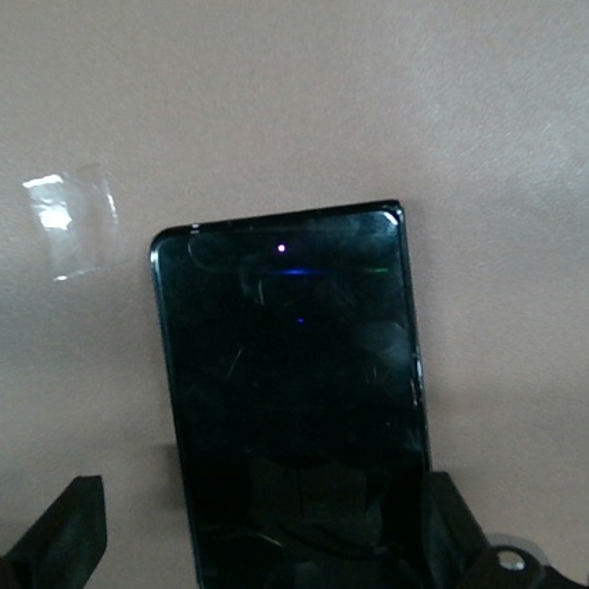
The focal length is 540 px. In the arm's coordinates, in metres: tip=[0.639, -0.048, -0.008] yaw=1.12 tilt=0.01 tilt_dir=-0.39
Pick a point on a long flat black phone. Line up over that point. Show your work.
Long flat black phone: pixel (288, 387)
Where the gripper would land: (265, 484)
Offset right in the image ≈ 0.009 m
Offset up in the image ≈ 0.035 m
Image right, in the arm's axes = (cos(yaw), sin(yaw)) = (cos(1.12), sin(1.12)) = (0.436, 0.900)
Image up, in the arm's axes = (-sin(yaw), cos(yaw)) = (-0.900, 0.436)
Move = offset right * image right + offset up * image up = 0.009 * (0.436, 0.900) + 0.035 * (-0.900, 0.436) = (-0.028, 0.023) m
New position = tip + move = (0.639, -0.048) + (-0.028, 0.023) = (0.611, -0.025) m
Distance to move = sqrt((-0.028)^2 + 0.023^2) = 0.036 m
Lined up already (within 0.02 m)? 0.036 >= 0.02, so no
